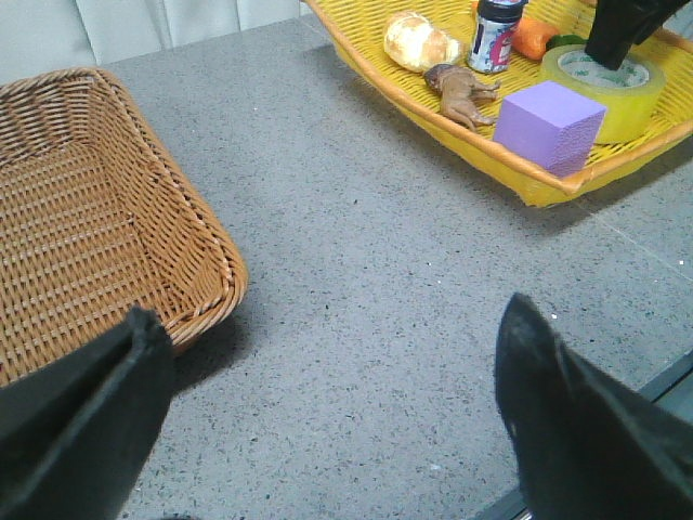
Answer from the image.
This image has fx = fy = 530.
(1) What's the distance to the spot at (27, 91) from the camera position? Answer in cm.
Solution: 47.0
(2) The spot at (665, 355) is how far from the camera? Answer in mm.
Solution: 340
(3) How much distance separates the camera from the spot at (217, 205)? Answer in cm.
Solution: 45.4
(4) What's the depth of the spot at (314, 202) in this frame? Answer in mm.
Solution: 456
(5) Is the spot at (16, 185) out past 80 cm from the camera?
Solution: Nope.
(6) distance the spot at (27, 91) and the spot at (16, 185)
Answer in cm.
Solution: 8.6
